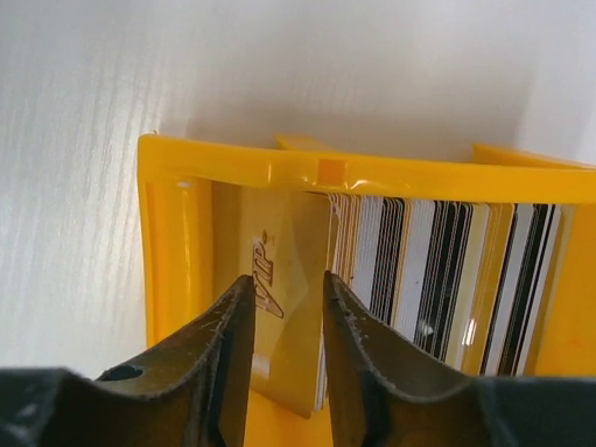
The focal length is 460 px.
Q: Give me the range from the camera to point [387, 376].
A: 73 millimeters
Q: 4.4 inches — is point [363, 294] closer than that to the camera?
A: no
